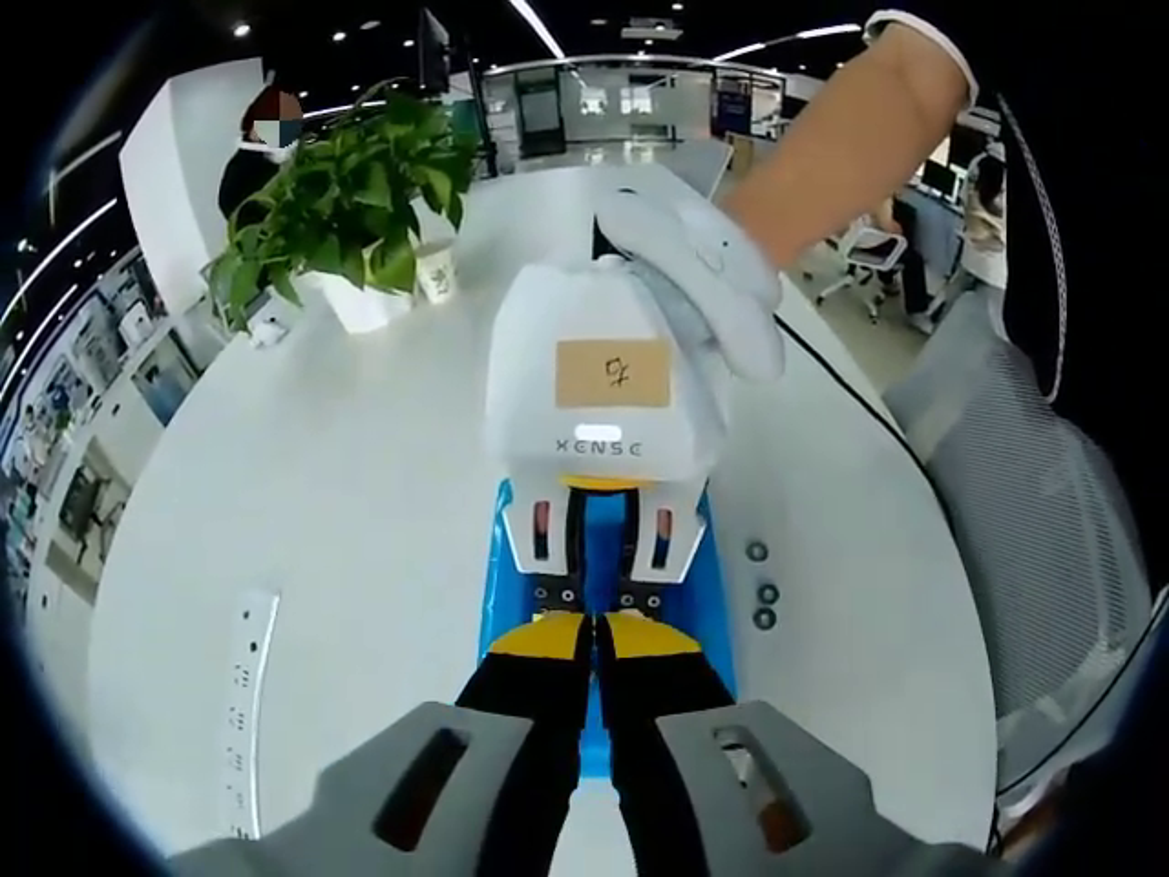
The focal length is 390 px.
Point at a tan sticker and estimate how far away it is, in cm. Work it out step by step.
Pixel: (598, 373)
Edges: (558, 374), (669, 374)
Size in the image = 669 - 558 = 111 px
Physical size: about 2.4 cm
Distance from the camera = focal length * physical size / size in the image = 390 * 2.4 / 111 = 8.4 cm
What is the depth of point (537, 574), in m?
0.165
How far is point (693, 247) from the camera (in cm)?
7.4
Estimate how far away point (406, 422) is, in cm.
34.5
